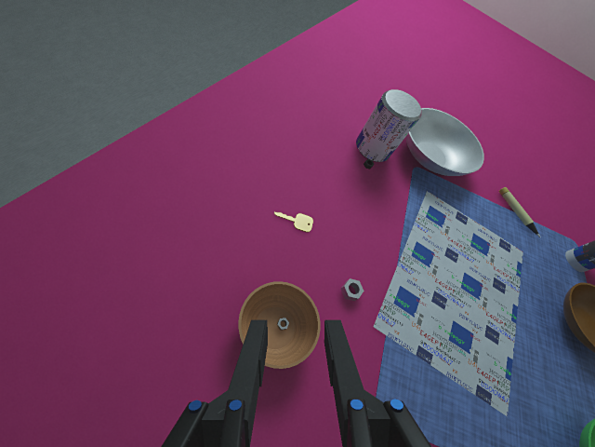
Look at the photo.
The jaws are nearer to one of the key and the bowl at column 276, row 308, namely the bowl.
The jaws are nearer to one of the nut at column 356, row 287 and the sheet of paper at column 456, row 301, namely the nut.
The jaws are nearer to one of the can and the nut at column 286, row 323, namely the nut.
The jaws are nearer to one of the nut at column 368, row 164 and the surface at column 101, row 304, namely the surface at column 101, row 304.
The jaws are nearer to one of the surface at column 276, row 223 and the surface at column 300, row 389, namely the surface at column 300, row 389.
